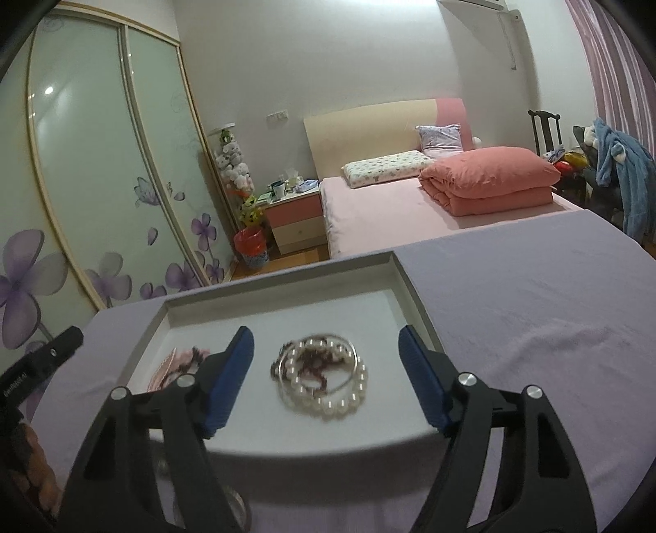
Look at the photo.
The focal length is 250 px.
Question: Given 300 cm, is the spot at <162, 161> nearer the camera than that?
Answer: yep

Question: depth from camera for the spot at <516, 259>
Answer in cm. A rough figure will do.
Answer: 26 cm

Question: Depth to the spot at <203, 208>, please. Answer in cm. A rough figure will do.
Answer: 173 cm

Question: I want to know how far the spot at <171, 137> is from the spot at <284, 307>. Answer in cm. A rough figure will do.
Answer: 177 cm

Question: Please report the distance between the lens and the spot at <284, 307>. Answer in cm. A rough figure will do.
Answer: 29 cm

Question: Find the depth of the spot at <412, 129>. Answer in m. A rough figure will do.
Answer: 1.80 m

